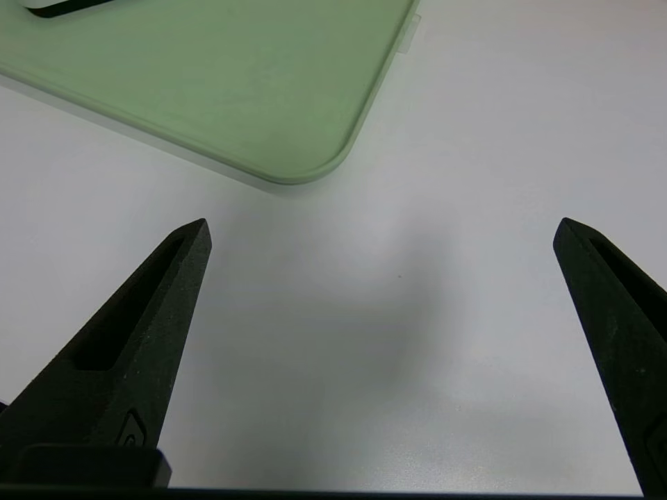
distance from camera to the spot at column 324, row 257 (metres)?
roughly 0.225 metres

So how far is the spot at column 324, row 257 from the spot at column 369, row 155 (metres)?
roughly 0.062 metres

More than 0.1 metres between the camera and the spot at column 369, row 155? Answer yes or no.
yes

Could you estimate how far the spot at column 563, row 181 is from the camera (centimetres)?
roughly 24.1 centimetres

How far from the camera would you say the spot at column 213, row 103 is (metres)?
roughly 0.247 metres

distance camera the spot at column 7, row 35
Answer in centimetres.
roughly 25.7 centimetres

